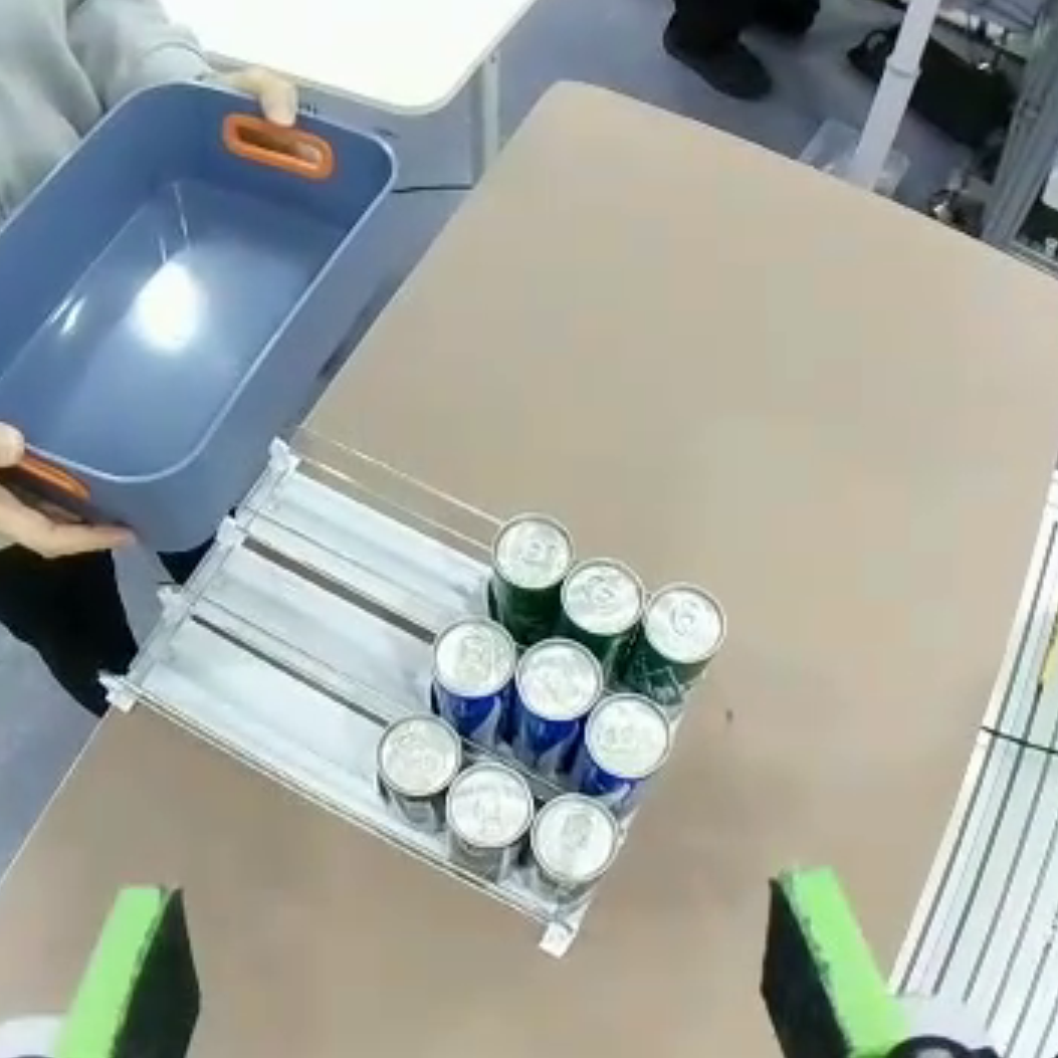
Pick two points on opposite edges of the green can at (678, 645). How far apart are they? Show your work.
Real size ≈ 4.6 cm
Edge pixels: (640, 628), (708, 659)
Apparent size = √((708 - 640)² + (659 - 628)²) = 75 px
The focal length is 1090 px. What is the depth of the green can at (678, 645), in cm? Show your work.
Depth = focal length × real size / apparent size = 1090 × 4.6 / 75 = 66.9 cm
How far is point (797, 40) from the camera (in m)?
2.440
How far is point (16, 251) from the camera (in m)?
0.595
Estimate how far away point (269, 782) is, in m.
0.756
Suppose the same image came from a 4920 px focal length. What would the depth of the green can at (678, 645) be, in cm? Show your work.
Depth = focal length × real size / apparent size = 4920 × 4.6 / 75 = 301.8 cm
